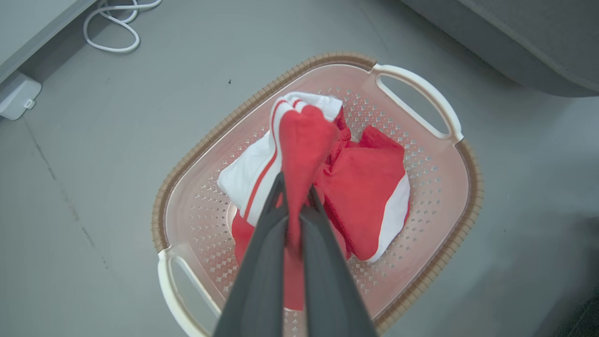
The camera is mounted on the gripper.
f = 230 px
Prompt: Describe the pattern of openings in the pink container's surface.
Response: It has many small round holes arranged in rows.

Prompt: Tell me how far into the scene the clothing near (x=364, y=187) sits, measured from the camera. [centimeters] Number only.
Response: 26.1

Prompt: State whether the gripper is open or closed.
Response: Closed, gripping red fabric

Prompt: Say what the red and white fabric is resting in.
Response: The red and white fabric is resting in a pink laundry basket.

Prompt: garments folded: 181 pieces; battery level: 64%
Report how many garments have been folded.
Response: 181 pieces

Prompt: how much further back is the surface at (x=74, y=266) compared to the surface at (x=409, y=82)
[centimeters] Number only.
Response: 14.3

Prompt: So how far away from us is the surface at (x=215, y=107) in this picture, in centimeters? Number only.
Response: 41.9

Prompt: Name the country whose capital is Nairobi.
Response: Kenya

